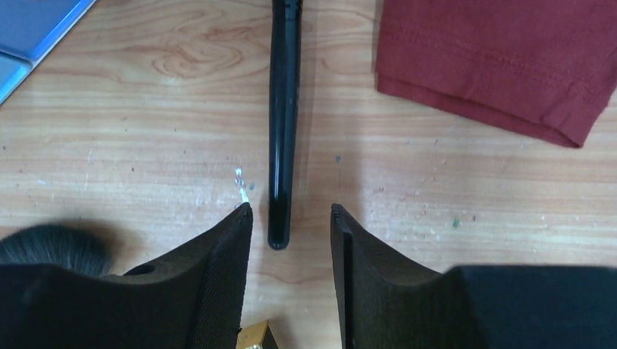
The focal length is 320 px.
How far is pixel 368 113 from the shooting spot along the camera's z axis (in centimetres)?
15.9

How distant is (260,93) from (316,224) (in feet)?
0.235

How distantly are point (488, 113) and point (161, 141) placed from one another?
0.534 ft

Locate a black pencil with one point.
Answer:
(284, 105)

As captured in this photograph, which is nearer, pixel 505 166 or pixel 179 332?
pixel 179 332

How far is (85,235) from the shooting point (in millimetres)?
154

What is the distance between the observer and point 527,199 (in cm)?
15.9

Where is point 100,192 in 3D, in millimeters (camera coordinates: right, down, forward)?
(-109, 9, 166)

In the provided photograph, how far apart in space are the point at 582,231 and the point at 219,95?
7.56 inches

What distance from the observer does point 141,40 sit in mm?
161

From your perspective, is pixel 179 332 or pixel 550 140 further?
pixel 550 140

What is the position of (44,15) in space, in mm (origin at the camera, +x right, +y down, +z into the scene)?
(-134, -81, 160)

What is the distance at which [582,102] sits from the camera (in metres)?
0.148

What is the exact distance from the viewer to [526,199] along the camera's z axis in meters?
0.159

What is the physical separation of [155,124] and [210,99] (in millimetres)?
31

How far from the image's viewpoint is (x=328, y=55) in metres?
0.158

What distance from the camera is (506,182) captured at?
0.158 m
